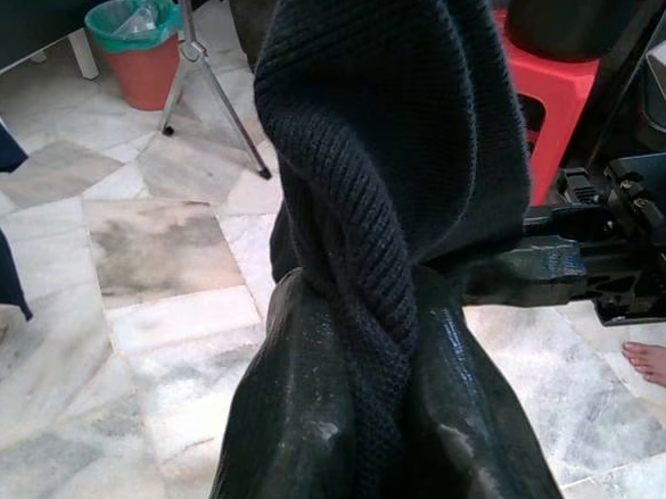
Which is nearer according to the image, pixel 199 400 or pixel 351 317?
pixel 351 317

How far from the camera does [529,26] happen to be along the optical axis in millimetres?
955

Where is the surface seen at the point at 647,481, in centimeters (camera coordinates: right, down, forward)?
(59.3, 43.9, 86.5)

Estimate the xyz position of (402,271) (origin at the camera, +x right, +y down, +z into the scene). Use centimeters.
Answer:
(0.9, 0.3, 6.2)

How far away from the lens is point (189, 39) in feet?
3.680

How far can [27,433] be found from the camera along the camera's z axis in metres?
0.816

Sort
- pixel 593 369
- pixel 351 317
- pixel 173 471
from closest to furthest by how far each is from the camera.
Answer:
pixel 351 317 → pixel 173 471 → pixel 593 369

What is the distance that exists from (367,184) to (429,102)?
0.017m

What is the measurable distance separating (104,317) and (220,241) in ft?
1.036

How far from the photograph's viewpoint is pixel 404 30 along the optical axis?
61 millimetres

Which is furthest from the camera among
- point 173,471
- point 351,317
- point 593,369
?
point 593,369

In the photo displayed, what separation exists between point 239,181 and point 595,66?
88.9 centimetres

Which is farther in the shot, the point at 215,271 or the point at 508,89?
the point at 215,271

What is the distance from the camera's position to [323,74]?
62 mm

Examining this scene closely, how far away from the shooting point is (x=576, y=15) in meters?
0.890

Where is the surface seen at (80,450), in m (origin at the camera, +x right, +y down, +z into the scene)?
(-0.455, 0.363, 0.806)

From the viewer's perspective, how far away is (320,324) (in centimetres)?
6.4

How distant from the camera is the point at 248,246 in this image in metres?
1.133

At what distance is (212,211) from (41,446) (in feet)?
2.088

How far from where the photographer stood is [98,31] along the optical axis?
1.262m

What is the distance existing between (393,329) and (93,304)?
1.084 meters

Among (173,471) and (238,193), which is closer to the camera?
(173,471)

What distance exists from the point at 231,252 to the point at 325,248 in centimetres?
107.8
